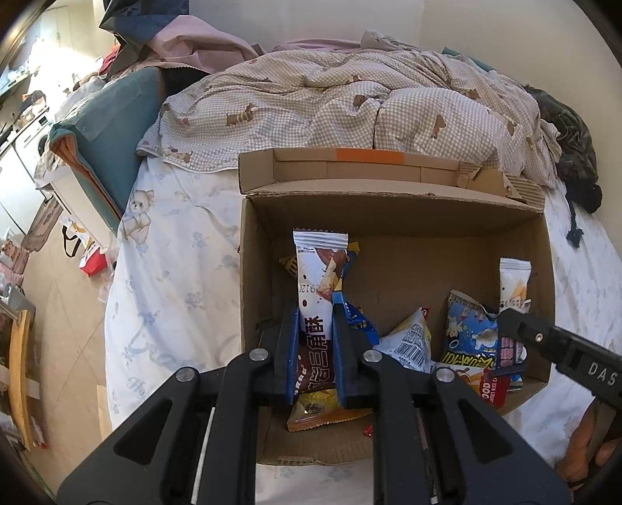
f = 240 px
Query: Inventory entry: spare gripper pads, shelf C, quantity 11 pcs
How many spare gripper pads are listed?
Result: 11 pcs
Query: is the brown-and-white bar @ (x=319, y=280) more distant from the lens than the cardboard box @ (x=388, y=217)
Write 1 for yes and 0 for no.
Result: 0
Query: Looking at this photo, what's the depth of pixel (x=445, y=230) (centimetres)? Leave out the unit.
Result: 22.1
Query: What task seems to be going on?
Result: Moving a wrapped snack with a gripper
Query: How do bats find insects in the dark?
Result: Many bats find insects by making high-pitched calls and listening for the echoes.
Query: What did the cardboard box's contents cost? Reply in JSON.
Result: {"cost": null, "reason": "can't tell from the photo"}
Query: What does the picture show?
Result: A black gripper holds a wrapped bar over an open cardboard box of snack packets on a bed.
